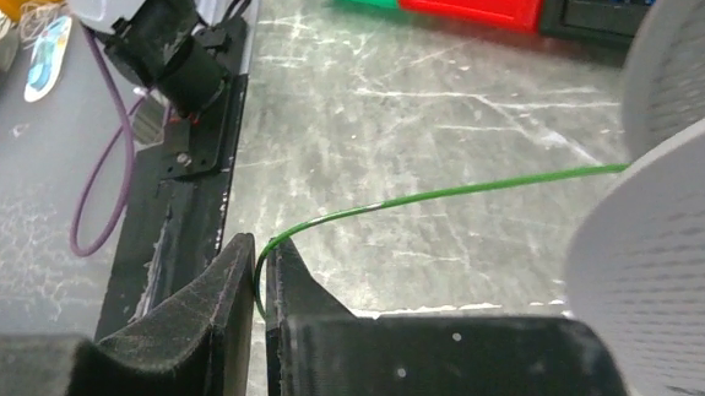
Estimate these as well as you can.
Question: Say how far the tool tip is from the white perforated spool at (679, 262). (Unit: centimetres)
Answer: 9.5 centimetres.

